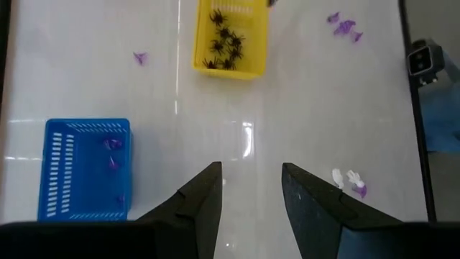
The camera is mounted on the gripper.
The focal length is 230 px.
- sideways and vertical correction to aim the gripper at the blue basket located at (85,186) in millimeters? A rough figure will do.
= 243 left; 150 down
- From the camera's perspective on the wrist, up or down to point at the yellow basket located at (245,13)?
= up
